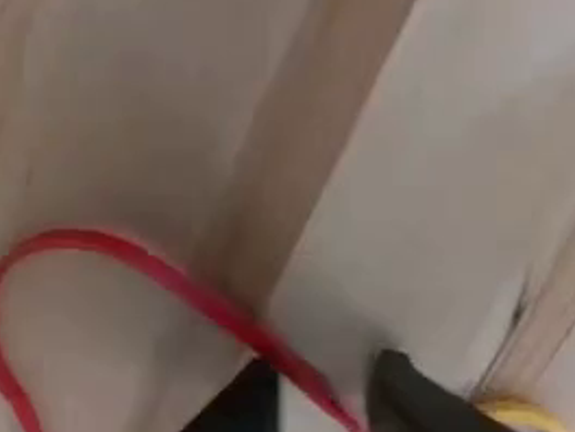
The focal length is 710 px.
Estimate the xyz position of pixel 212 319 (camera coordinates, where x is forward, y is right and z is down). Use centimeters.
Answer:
(10.5, -1.1, 1.6)

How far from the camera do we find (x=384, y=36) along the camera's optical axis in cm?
9.0

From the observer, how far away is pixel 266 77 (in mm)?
92

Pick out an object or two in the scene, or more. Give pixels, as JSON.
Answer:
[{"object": "yellow band", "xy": [525, 417]}]

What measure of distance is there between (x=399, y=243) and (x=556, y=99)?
28 mm

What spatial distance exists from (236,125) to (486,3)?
0.034 meters

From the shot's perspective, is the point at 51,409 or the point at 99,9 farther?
the point at 51,409

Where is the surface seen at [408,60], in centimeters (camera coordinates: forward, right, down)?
(9.1, 1.5, -1.9)

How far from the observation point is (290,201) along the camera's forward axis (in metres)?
0.098

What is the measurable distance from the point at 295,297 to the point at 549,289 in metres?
0.037

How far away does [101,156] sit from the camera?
9.6 centimetres

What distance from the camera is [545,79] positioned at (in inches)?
3.62

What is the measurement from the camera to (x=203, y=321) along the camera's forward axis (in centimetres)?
10.5

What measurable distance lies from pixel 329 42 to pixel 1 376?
7.2 centimetres

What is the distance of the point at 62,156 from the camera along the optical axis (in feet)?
0.316

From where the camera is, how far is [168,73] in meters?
0.092
